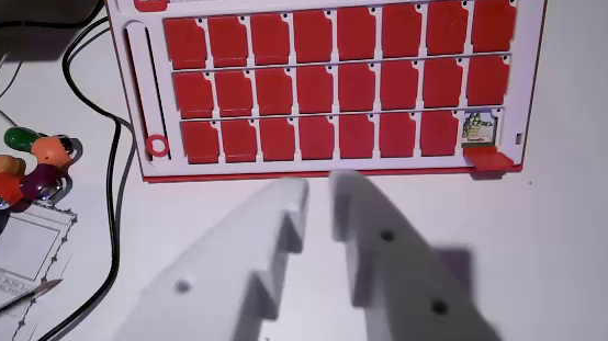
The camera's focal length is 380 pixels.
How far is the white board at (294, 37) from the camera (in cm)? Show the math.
Actual span ≈ 30.3 cm
Edges: (113, 37), (541, 37)
Span in pixels = 541 - 113 = 428 px
Distance = focal length × actual span / span in pixels = 380 × 30.3 / 428 = 26.9 cm
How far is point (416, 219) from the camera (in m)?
0.294
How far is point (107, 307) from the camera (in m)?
0.284
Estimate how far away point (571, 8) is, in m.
0.372
